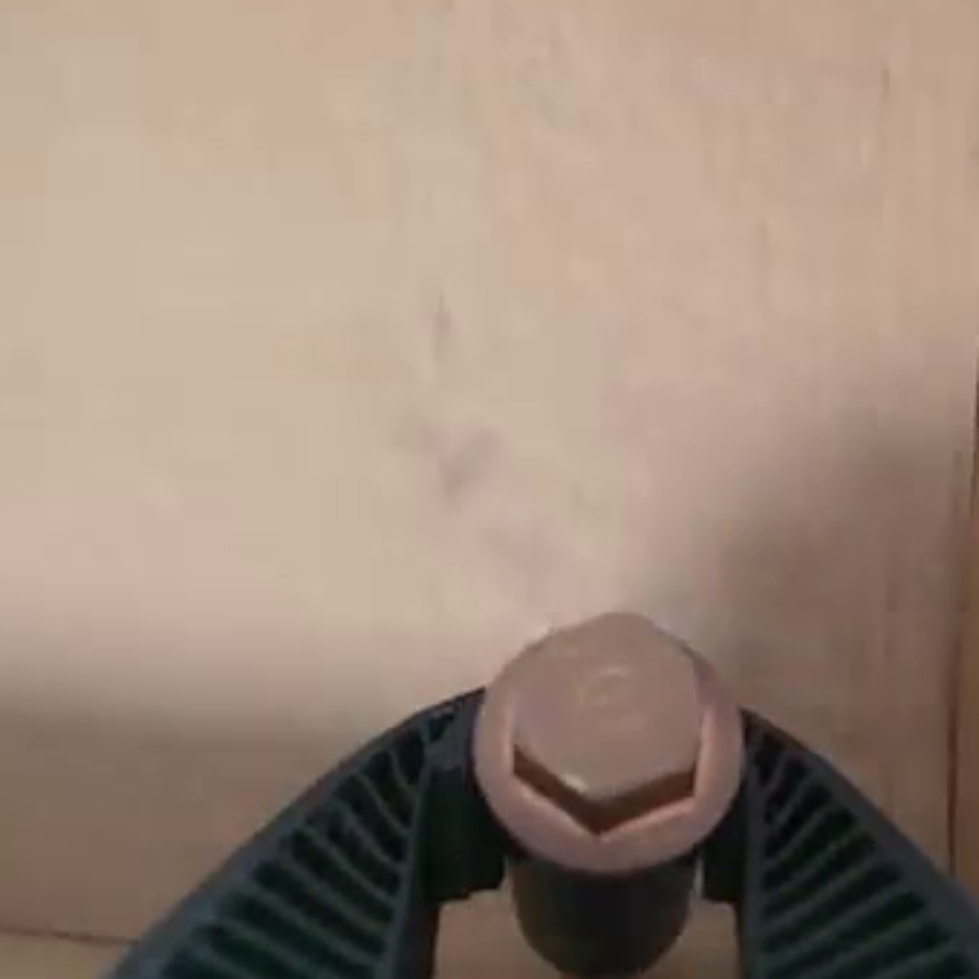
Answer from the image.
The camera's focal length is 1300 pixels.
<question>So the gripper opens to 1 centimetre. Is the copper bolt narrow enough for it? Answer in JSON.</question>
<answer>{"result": false}</answer>
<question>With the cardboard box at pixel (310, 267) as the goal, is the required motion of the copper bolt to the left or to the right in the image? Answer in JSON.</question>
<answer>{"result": "left"}</answer>
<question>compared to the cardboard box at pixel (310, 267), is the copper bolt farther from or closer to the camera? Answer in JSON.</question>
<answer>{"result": "closer"}</answer>
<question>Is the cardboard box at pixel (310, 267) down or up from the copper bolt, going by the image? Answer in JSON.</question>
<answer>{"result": "up"}</answer>
